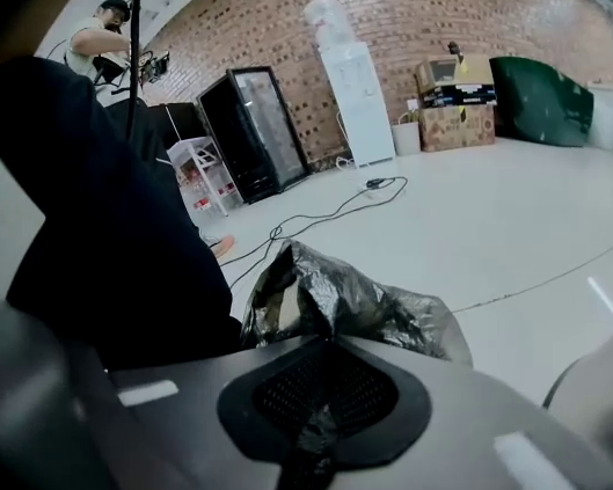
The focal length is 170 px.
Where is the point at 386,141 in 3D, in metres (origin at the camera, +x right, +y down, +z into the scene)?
(0.540, -0.732, 1.040)

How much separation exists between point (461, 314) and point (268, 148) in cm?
154.5

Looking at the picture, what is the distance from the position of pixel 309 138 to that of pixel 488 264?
5.463 ft

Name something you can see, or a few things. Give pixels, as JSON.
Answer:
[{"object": "crumpled trash bag", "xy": [354, 301]}]

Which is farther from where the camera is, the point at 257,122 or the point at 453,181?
the point at 257,122

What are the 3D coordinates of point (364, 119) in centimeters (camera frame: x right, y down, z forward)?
(36.4, -84.5, 98.3)

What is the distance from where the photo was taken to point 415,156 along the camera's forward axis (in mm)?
1000

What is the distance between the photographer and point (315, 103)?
1.30 m

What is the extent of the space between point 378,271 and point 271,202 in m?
1.09

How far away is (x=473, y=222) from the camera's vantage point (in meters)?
0.33

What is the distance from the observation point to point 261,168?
1389 mm

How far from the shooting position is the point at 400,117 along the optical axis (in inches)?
47.39

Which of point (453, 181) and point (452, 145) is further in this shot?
point (452, 145)

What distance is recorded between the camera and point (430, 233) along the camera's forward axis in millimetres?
376

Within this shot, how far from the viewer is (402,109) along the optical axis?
1160 millimetres

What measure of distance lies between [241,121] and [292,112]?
483 millimetres

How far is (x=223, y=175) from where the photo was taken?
1.66 meters
